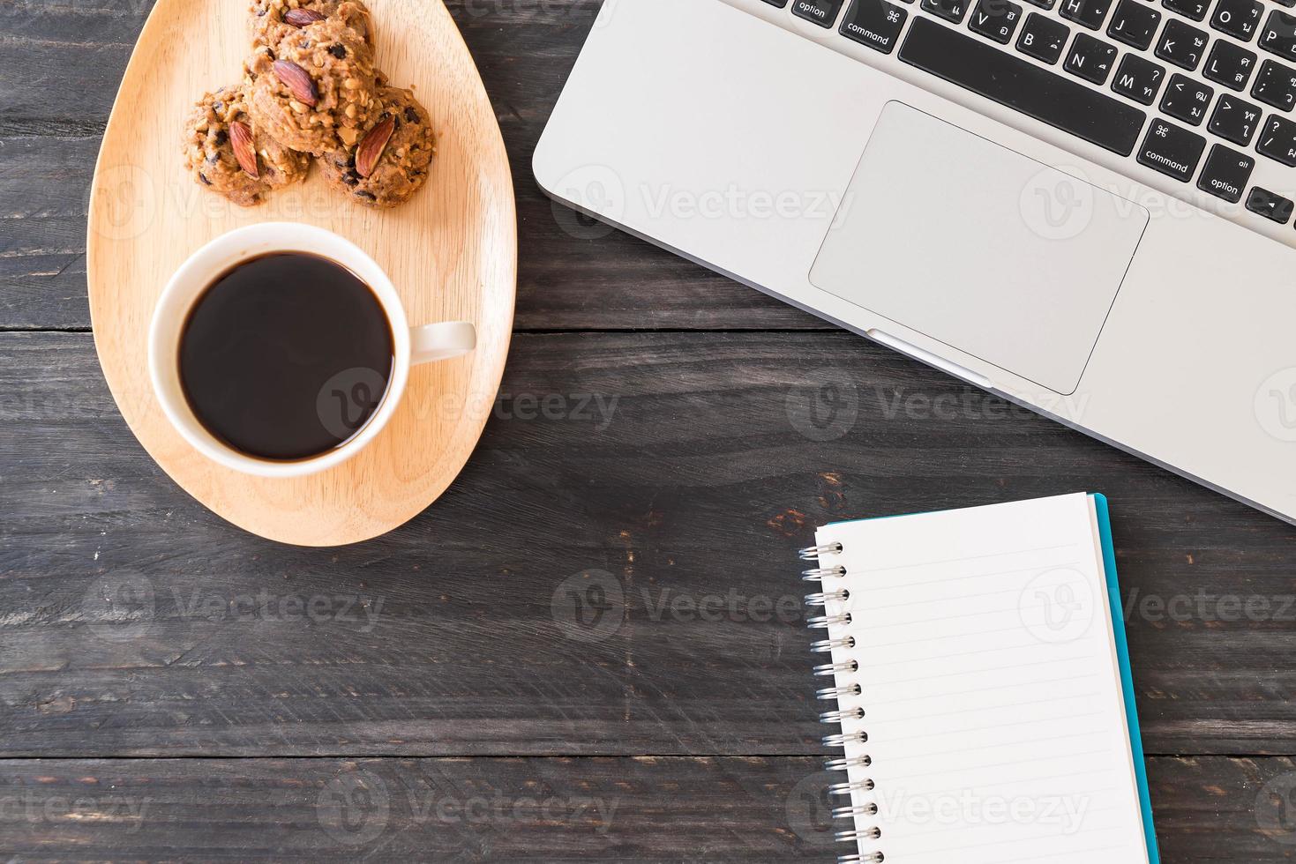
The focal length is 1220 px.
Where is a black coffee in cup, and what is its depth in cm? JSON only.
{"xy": [285, 356], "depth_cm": 44.2}
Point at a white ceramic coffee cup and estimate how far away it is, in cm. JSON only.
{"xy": [287, 242], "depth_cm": 42.8}
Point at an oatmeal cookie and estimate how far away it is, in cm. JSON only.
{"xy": [314, 88], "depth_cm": 43.1}
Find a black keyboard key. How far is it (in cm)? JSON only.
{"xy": [1022, 85], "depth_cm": 46.8}
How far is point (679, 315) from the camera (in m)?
0.509
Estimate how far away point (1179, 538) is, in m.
0.503
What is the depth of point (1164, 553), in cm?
50.3
